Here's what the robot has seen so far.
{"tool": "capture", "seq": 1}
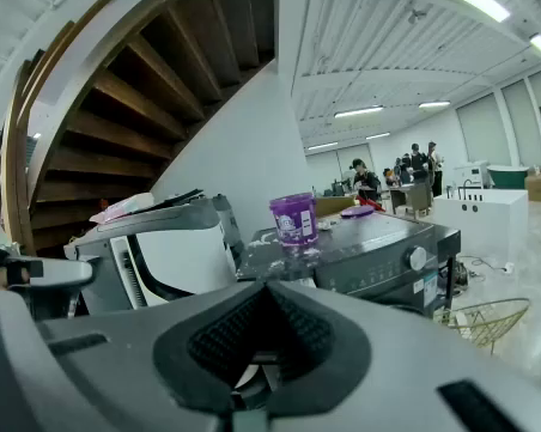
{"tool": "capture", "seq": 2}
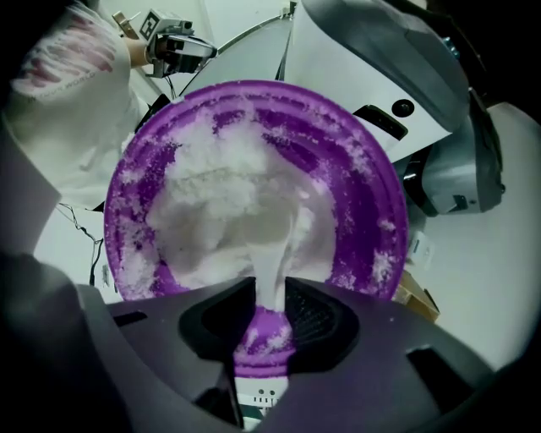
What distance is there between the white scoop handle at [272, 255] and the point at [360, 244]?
7.1 cm
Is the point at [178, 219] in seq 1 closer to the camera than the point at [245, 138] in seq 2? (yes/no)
No
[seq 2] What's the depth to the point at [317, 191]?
10.7 cm
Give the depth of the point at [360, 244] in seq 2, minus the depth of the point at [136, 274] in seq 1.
-46.2 cm
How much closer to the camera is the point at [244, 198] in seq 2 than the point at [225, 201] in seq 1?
139.1 cm
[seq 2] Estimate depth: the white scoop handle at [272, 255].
10.9 cm
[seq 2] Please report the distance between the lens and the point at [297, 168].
10.6 cm
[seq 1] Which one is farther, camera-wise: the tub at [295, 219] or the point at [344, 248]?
The tub at [295, 219]
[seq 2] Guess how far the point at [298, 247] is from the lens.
11.0 cm
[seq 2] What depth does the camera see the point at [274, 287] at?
11.1 cm
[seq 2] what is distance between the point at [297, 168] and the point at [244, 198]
5.2 cm
